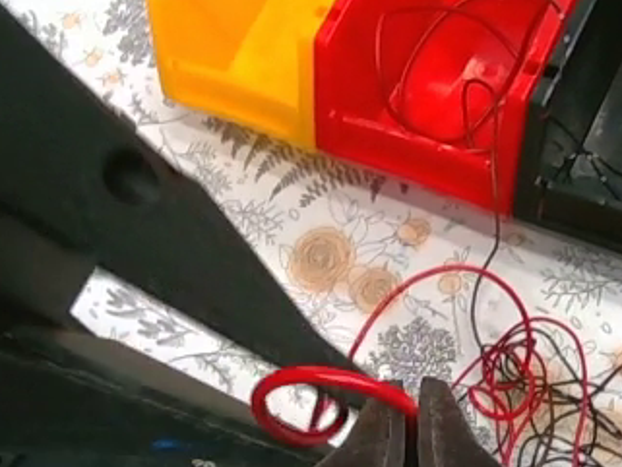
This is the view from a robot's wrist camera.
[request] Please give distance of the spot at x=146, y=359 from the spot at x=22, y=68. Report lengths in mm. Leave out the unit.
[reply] 57
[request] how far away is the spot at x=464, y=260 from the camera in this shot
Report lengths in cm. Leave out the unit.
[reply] 40.8
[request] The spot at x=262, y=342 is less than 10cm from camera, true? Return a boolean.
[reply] False
